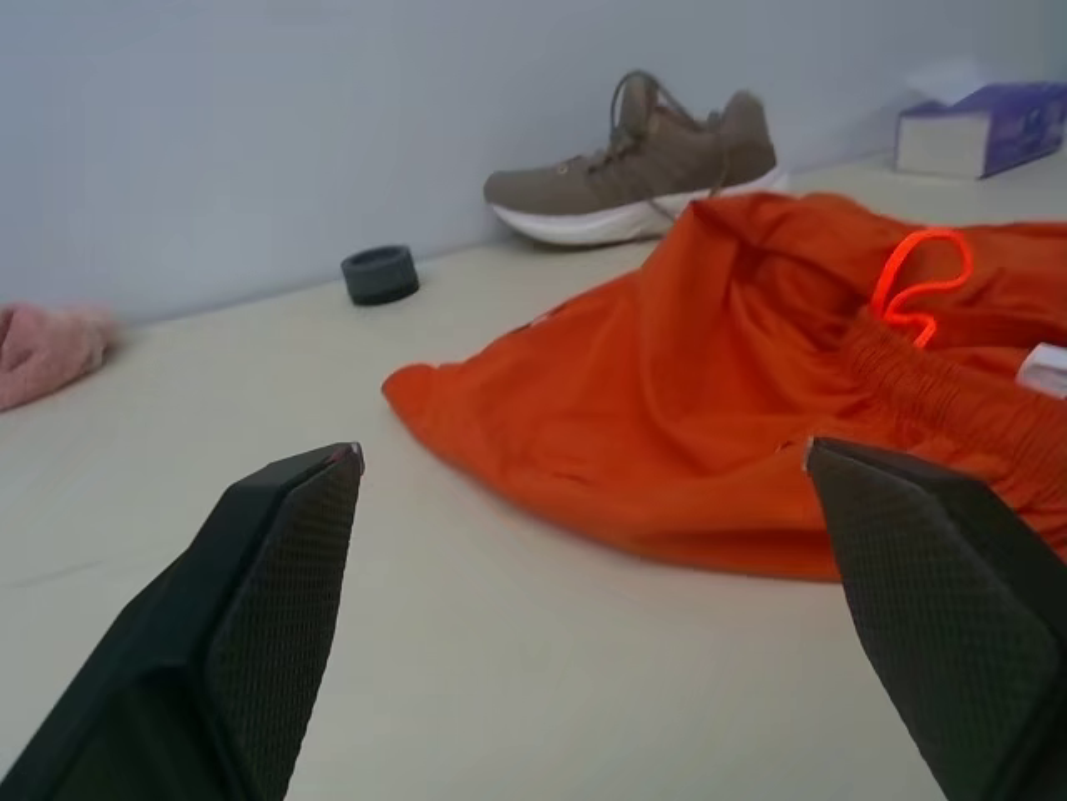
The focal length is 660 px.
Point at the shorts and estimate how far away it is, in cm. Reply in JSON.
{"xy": [751, 401], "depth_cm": 30.3}
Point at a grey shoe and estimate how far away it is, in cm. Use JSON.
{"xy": [642, 157], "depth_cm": 54.7}
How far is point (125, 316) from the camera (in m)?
0.595
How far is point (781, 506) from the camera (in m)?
0.223
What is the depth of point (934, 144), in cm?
63.2
